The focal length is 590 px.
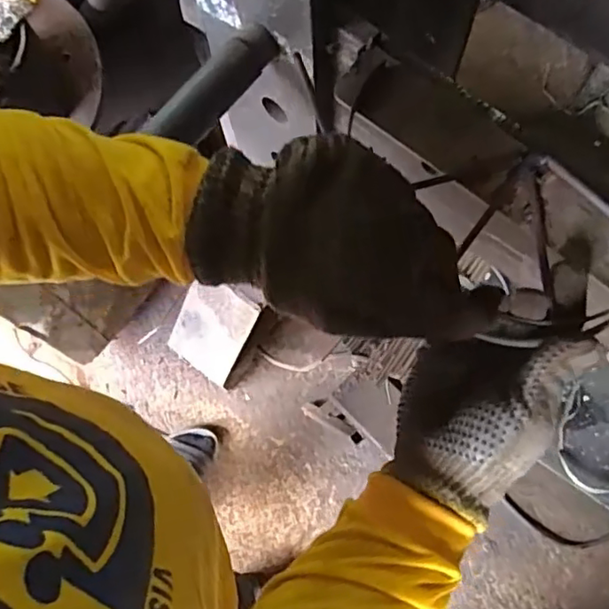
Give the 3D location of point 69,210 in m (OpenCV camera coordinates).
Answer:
(-0.119, -0.047, 0.309)

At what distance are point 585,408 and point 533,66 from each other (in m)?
0.989

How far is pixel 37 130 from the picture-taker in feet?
1.060

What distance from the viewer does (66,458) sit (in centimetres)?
30.1

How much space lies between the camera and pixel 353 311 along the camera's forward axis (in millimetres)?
314

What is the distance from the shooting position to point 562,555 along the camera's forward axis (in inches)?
45.93

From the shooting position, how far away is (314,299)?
1.026ft

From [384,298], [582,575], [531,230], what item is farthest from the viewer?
[582,575]

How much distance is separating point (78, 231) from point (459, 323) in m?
0.207

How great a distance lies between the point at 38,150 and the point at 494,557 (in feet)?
3.945

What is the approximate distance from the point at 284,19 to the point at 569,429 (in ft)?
2.417

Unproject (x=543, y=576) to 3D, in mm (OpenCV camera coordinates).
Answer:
(499, 568, 1159)

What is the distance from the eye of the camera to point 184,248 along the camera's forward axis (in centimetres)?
31.9

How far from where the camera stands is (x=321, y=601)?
1.024 feet

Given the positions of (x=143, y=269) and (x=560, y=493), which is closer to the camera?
(x=143, y=269)

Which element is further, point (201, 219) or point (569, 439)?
point (569, 439)

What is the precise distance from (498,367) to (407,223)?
11.4 centimetres

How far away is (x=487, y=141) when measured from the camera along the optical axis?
1.299 ft

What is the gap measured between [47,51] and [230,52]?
0.702 feet

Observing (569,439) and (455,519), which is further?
(569,439)

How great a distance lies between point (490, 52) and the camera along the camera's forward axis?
154.0 cm

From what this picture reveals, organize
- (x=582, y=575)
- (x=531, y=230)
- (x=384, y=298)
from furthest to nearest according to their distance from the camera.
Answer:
(x=582, y=575) > (x=531, y=230) > (x=384, y=298)

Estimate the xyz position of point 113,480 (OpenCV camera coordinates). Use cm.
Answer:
(-10.0, 9.3, 30.7)
